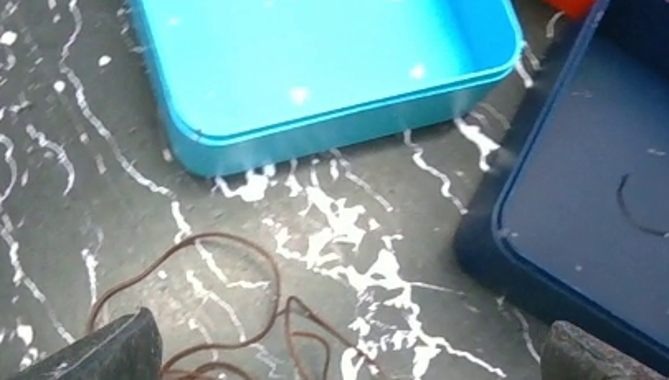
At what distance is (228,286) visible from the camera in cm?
36.6

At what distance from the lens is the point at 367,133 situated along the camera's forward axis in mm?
393

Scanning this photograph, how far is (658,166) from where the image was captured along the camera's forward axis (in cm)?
43.9

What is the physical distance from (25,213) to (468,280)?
233 mm

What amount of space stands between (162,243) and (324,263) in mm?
84

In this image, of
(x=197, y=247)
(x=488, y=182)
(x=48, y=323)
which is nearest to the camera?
(x=48, y=323)

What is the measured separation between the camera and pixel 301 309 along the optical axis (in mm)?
371

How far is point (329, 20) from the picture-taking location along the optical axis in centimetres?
41.9

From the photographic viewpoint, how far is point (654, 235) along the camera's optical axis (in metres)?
0.425

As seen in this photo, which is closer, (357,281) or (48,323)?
(48,323)

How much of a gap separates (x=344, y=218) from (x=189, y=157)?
0.292ft

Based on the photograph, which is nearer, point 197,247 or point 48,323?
point 48,323

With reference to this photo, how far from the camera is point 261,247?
37.5 centimetres

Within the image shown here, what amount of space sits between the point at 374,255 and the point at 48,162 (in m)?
0.174

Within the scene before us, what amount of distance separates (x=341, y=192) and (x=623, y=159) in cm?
18.0

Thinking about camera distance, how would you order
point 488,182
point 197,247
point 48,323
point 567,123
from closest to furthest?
point 48,323 → point 197,247 → point 488,182 → point 567,123

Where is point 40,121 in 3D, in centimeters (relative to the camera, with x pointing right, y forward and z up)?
(-14.9, 37.1, 3.4)

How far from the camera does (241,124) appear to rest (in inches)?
15.36

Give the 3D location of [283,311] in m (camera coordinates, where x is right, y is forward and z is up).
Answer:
(-0.026, 0.368, -0.063)

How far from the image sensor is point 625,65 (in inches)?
17.83

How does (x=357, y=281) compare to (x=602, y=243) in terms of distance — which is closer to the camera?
(x=357, y=281)

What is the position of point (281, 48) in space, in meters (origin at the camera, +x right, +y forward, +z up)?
(-0.029, 0.408, 0.078)

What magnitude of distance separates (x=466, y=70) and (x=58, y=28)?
0.743 ft
